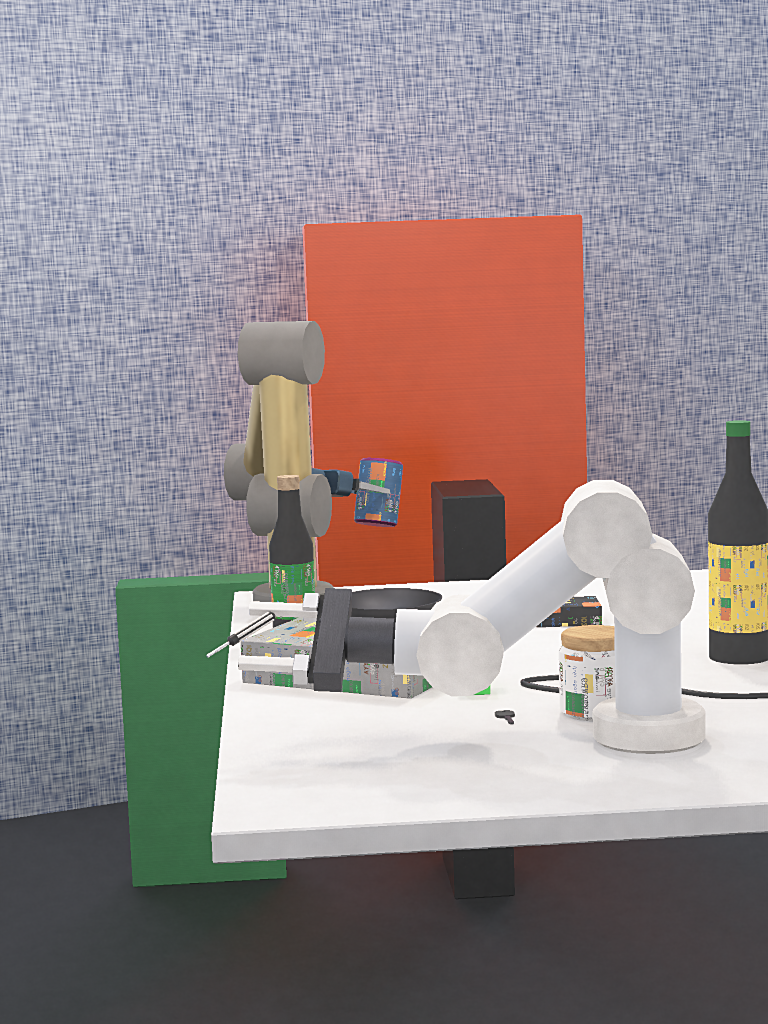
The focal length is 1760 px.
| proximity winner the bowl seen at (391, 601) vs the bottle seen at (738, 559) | bottle |
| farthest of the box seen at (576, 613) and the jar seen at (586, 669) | box |
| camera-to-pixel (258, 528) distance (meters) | 2.60 |
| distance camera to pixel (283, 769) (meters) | 1.82 |
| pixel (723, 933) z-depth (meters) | 3.66 |
